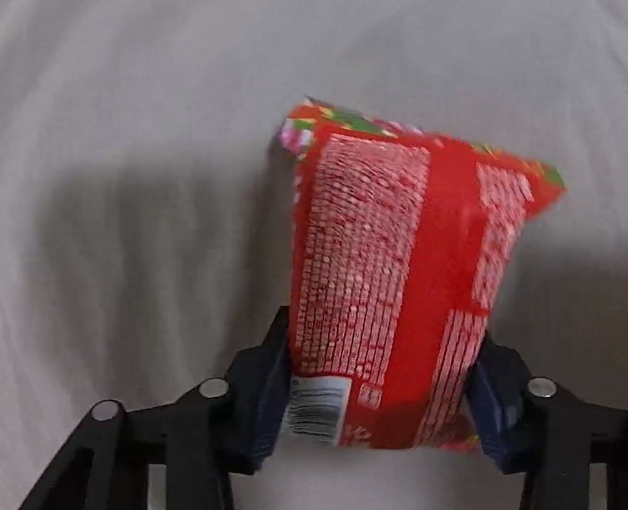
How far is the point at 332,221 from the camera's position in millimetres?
87

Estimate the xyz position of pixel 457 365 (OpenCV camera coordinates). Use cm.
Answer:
(3.6, 3.0, 9.2)

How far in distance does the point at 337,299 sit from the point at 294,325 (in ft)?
0.045

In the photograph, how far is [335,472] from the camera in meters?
0.123

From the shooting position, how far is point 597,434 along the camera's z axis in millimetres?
58

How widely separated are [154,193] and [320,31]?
0.087m

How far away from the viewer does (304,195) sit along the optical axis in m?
0.087

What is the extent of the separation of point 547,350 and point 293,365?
0.096m

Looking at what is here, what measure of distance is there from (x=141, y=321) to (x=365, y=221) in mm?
105

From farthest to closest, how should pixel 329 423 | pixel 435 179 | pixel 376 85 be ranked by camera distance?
pixel 376 85, pixel 329 423, pixel 435 179

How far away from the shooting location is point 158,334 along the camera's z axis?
0.142m

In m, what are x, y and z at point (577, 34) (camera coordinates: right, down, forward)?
(0.106, -0.089, 0.110)

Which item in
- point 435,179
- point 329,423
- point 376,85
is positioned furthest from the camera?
point 376,85

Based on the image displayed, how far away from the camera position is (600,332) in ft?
0.387

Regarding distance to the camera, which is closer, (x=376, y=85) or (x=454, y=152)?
(x=454, y=152)

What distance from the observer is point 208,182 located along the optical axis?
13.4 cm

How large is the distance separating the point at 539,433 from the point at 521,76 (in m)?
0.122

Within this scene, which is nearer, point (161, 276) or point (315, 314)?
point (315, 314)

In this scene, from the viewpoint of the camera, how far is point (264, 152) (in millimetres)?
129

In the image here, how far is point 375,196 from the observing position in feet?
0.276

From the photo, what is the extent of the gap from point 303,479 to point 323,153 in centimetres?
11.5

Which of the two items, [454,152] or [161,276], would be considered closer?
[454,152]

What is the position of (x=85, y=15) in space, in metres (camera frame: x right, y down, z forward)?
(-0.118, -0.109, 0.134)
